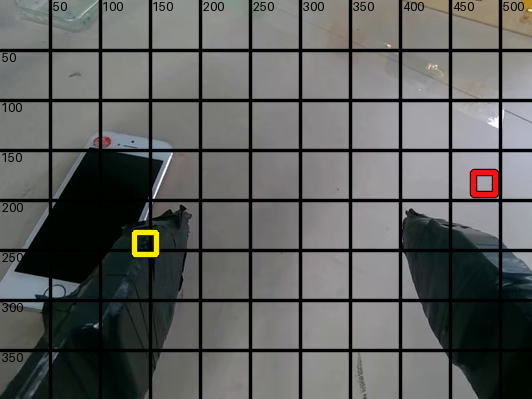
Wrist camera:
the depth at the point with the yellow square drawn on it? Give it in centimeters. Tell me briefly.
About 7.3 cm from the camera.

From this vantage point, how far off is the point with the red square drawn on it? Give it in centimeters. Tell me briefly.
Maybe 22.9 cm.

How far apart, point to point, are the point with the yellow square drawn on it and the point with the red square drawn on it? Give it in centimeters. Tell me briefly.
About 24.2 cm.

